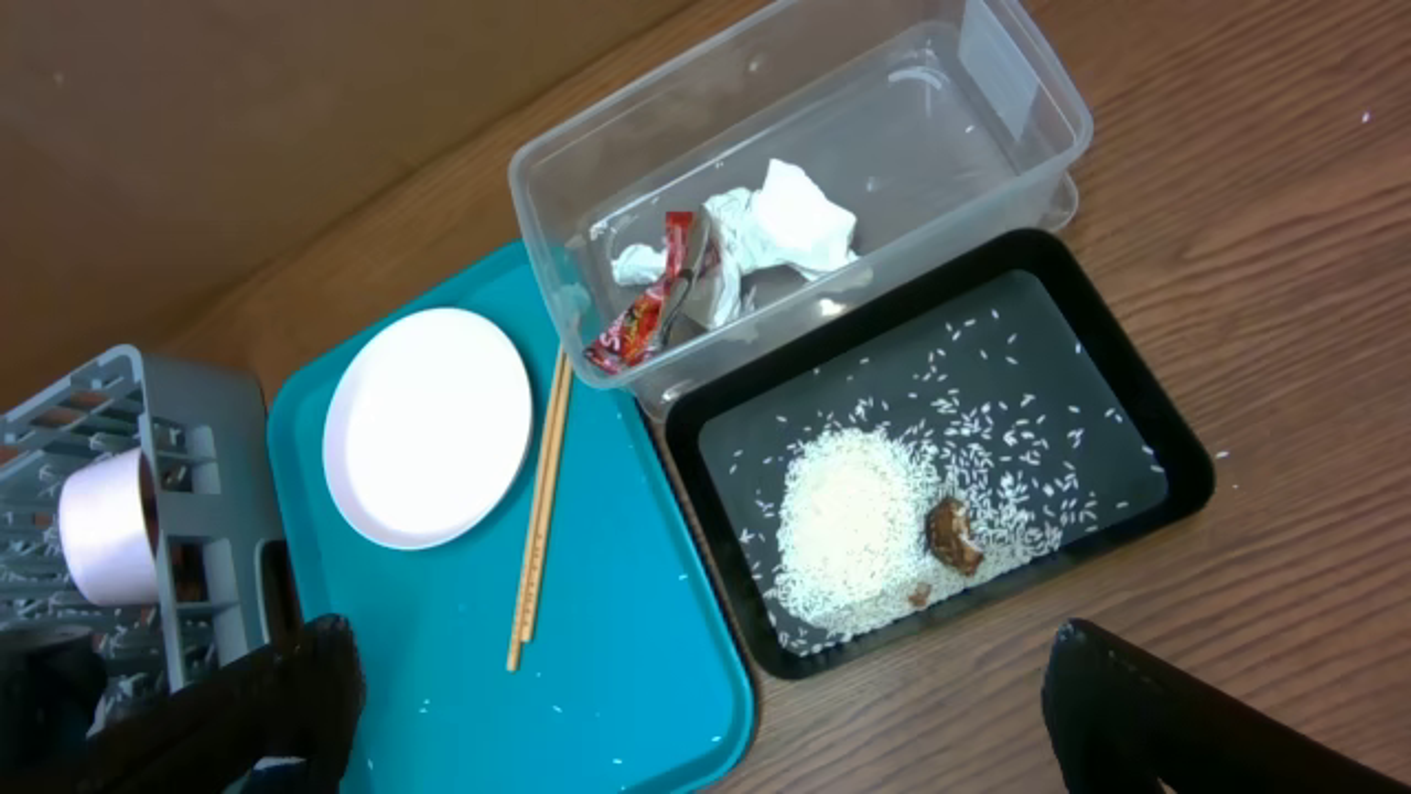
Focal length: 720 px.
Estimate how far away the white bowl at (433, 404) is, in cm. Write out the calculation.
True size ~ 18.6 cm
Opposite edges: (426, 312), (426, 545)
Apparent size = 545 - 312 = 233 px
Distance from the camera = focal length * true size / apparent size = 720 * 18.6 / 233 = 57.5 cm
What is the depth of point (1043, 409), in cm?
43.5
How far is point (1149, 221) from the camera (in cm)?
44.6
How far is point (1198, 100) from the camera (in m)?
0.456
